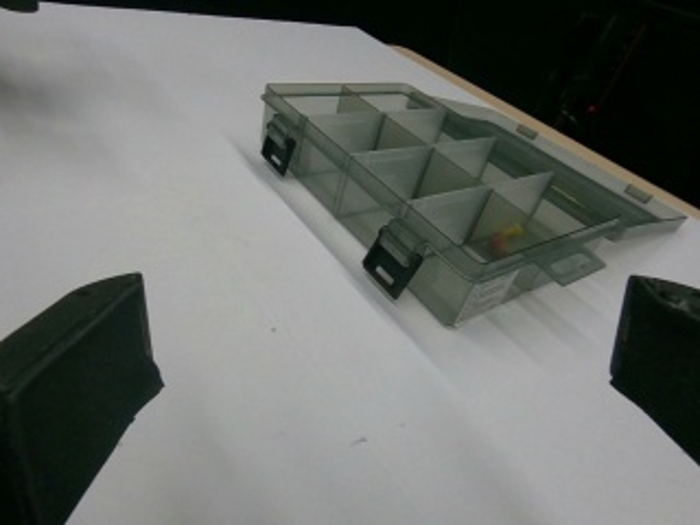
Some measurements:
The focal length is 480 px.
What's the camera's distance to the spot at pixel (344,178)? about 260 millimetres
Give me the depth of the spot at pixel (425,412). about 187 millimetres
I need to know which is nearer the camera, the spot at pixel (550,25) or the spot at pixel (357,95). the spot at pixel (357,95)
